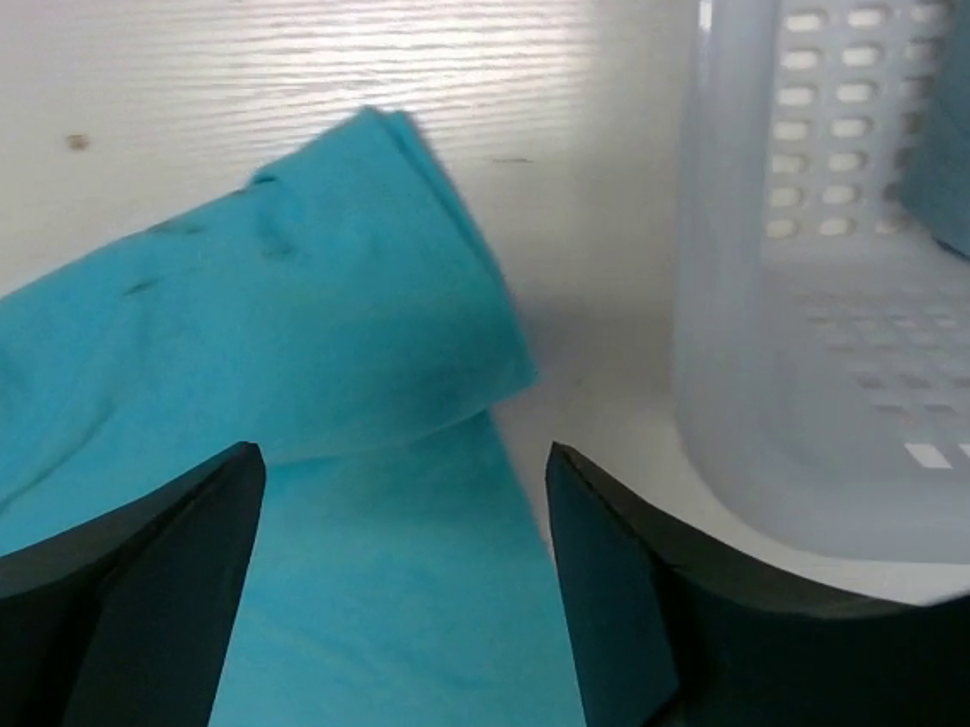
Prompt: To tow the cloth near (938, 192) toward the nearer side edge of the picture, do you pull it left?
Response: no

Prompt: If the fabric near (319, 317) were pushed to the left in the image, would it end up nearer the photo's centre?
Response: no

